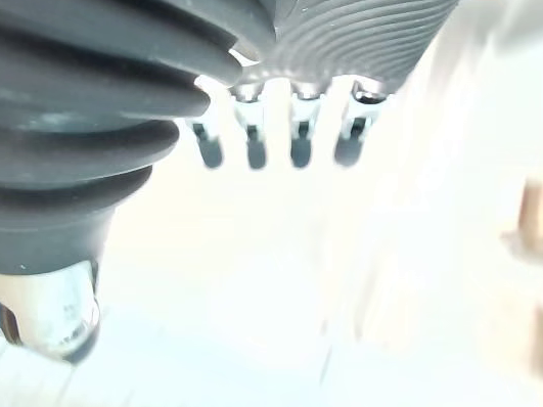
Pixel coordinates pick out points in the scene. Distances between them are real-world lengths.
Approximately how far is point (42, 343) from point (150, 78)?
9.1cm

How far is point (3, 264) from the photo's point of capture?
7.1 centimetres

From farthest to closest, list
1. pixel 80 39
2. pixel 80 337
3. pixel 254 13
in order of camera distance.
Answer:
pixel 80 337 → pixel 254 13 → pixel 80 39

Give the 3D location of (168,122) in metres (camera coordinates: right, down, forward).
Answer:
(-0.026, -0.021, 0.077)

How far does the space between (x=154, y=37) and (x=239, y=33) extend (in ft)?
0.07

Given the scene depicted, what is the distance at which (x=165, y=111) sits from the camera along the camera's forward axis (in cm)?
7.0

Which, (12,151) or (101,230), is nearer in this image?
(12,151)

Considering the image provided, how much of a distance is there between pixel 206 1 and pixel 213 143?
0.14 metres

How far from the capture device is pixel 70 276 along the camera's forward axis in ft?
0.26

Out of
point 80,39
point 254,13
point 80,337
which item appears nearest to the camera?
point 80,39

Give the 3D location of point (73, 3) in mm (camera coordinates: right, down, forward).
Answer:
(-31, -31, 46)

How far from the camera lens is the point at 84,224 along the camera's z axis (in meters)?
0.07

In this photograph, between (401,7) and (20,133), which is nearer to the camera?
(20,133)

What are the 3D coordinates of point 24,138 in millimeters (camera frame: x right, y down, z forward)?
(-44, -11, 53)

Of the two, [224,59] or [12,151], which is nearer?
[12,151]

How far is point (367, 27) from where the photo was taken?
9.2 cm

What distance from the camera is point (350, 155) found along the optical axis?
169mm

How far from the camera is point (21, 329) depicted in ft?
0.30

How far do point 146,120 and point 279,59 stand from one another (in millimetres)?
54

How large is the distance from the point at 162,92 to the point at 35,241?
43 mm

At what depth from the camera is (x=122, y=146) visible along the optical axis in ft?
0.22

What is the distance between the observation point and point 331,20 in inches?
3.50
